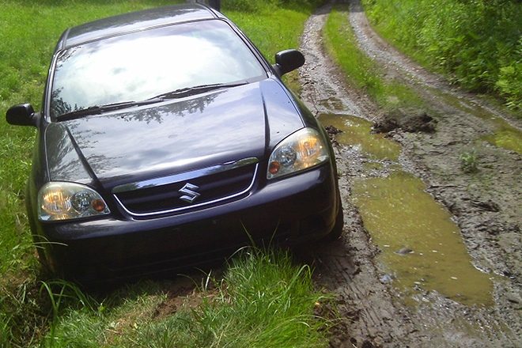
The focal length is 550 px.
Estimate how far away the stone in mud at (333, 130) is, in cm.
667.4
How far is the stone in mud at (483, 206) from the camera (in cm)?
438.3
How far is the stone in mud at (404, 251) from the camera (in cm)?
381.1
